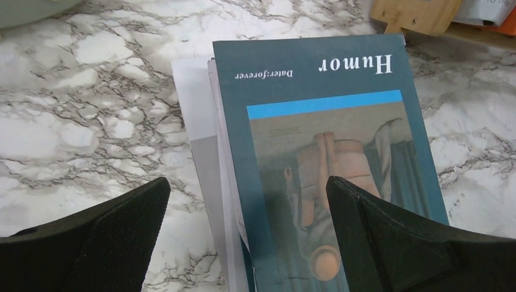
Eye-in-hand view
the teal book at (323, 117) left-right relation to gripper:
right
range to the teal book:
0.209 m
